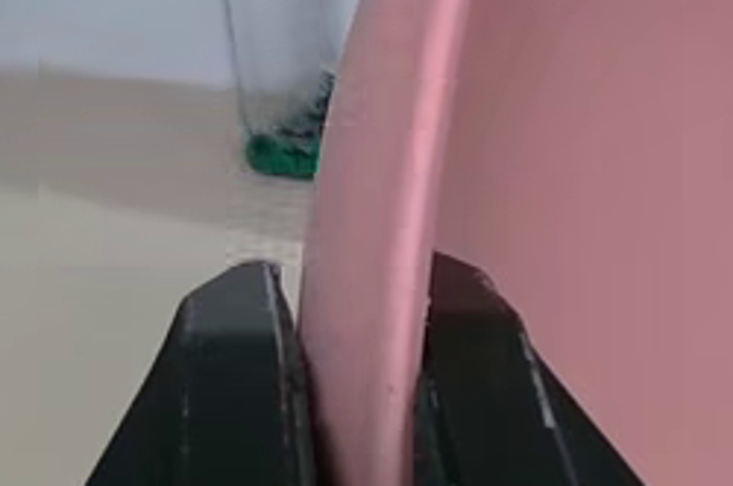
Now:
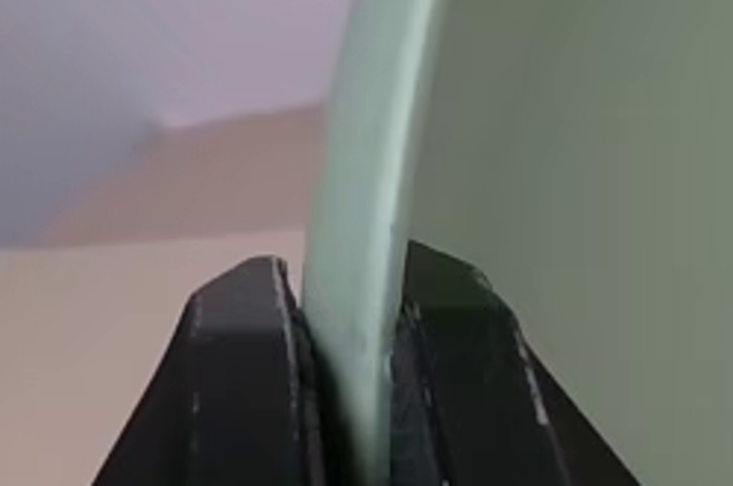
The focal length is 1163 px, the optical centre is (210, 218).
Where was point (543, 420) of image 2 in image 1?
on the gripper
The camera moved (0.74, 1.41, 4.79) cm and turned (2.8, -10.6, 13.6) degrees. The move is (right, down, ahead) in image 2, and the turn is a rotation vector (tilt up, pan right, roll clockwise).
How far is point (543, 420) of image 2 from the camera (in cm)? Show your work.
In image 1: it moves with the camera, so can't triangulate
Depth ≈ 6.7 cm
